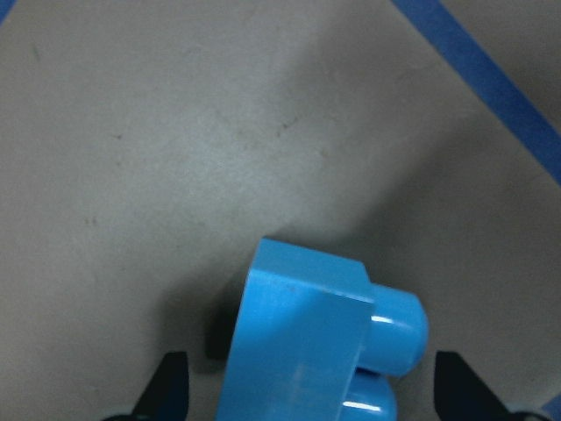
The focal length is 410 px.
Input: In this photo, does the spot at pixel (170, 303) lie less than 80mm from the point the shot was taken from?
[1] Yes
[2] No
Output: [2]
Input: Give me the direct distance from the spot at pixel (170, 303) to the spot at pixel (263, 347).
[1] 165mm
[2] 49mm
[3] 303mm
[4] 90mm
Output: [2]
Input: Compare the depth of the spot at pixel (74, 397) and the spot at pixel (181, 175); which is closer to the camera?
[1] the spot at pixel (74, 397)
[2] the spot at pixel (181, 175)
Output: [2]
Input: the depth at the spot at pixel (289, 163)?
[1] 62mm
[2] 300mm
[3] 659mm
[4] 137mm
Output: [4]
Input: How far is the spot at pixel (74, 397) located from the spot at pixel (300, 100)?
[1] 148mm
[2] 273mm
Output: [1]
